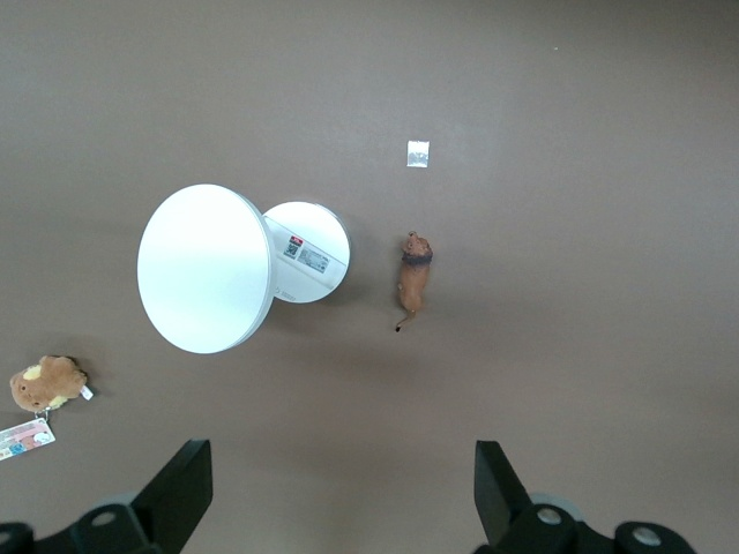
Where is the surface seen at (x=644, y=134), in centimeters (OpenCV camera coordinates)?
(31.6, -17.2, 51.6)

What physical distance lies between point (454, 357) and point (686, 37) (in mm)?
450

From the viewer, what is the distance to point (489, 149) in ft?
1.708

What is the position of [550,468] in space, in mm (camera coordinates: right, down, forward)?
(236, 248, 592)

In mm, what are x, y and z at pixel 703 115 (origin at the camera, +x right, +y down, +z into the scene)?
(381, -192, 512)

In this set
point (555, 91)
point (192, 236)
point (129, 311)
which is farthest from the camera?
point (129, 311)

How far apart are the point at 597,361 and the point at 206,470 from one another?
541mm

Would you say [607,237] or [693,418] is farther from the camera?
[693,418]

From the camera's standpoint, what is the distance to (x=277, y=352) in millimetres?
568

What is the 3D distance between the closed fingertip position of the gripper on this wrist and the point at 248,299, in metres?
0.157

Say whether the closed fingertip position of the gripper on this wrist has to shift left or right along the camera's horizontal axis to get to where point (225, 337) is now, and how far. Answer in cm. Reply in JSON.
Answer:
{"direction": "left", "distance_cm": 8.9}

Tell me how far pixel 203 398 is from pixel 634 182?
59.7 cm

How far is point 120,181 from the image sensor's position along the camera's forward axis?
53.2cm

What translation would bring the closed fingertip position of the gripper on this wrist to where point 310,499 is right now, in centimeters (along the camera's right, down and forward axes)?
(-7.5, 23.3, 44.1)

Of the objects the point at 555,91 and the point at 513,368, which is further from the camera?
the point at 513,368

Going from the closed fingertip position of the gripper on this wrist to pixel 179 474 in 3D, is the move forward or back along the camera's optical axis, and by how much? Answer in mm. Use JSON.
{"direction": "back", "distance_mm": 37}

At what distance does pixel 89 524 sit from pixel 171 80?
0.528 m

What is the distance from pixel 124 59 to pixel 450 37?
37.3 centimetres

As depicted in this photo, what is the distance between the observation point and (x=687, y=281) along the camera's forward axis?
54.6cm

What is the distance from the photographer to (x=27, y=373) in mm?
537

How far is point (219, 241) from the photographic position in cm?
29.9

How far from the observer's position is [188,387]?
57.8 cm

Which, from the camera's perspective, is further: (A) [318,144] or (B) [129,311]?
(B) [129,311]

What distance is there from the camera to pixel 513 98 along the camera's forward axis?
51.0 centimetres

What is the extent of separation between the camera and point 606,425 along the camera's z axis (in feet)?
1.905

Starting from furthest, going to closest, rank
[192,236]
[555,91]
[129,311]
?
[129,311] → [555,91] → [192,236]

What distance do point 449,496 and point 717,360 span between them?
38.7 centimetres
